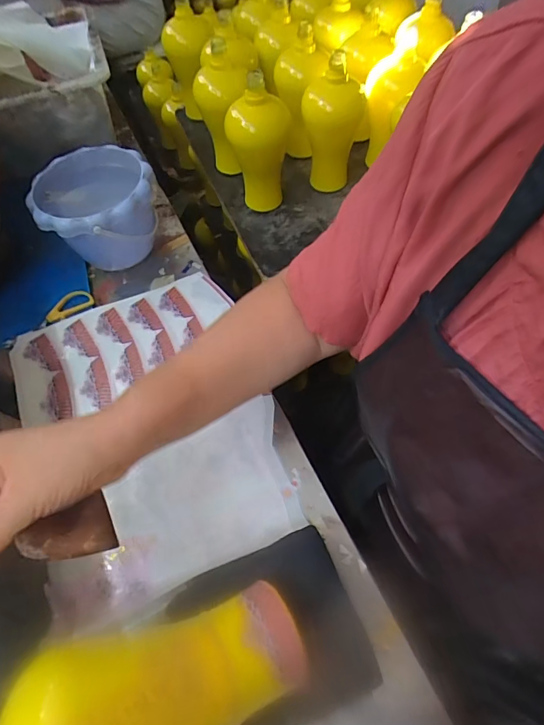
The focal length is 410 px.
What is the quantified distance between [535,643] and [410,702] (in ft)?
0.447

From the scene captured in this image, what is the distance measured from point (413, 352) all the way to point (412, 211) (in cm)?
8.9

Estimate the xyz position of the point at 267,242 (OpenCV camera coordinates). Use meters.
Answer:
(-0.008, -0.208, 0.716)

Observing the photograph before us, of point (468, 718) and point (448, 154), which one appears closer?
point (448, 154)

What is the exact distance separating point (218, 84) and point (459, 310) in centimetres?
68.6

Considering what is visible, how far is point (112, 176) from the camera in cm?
59.9

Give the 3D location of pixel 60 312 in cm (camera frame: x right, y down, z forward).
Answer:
(-28.6, -6.7, 55.9)

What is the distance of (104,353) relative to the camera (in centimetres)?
53.5

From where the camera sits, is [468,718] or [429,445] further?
[468,718]

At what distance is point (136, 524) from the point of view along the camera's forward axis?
0.414m

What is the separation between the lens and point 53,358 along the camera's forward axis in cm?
53.1

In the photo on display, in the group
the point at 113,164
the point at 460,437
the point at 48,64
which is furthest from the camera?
the point at 48,64

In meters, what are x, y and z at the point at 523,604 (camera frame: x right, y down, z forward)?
(0.156, 0.150, 0.256)

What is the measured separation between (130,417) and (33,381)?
292 mm

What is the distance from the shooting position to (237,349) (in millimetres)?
352

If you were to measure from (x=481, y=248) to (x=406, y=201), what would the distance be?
5.5 centimetres

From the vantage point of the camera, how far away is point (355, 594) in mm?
373

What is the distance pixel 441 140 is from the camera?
220 millimetres

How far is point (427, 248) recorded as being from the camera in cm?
25.1

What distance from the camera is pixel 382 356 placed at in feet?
1.008

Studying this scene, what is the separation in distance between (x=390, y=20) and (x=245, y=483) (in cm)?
88.5

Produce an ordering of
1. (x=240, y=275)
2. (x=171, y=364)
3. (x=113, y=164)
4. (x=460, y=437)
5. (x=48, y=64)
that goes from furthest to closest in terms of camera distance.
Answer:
1. (x=240, y=275)
2. (x=48, y=64)
3. (x=113, y=164)
4. (x=171, y=364)
5. (x=460, y=437)

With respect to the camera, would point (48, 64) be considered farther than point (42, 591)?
Yes
